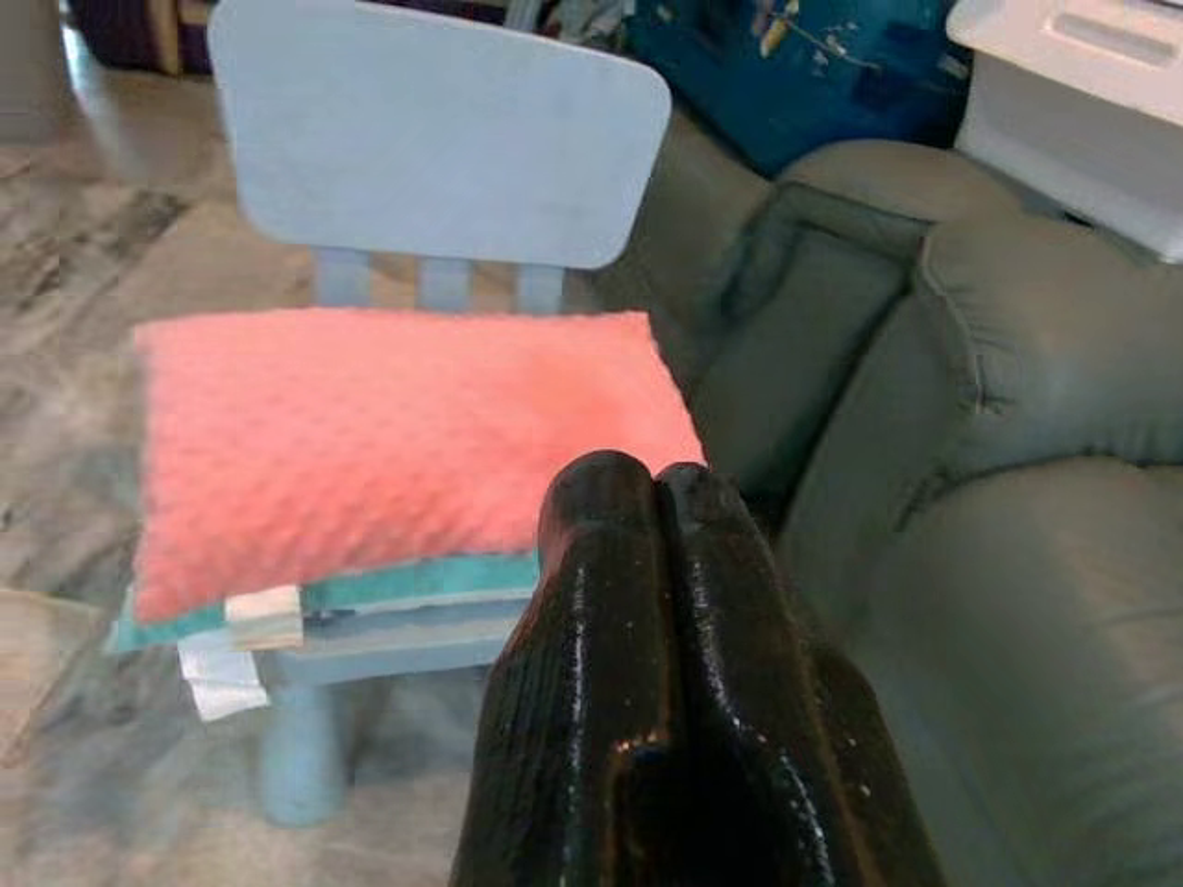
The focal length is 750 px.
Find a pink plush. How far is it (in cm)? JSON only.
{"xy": [326, 442], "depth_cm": 51.8}
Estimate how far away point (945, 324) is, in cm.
70.1
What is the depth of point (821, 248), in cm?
89.2
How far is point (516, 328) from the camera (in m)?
0.637
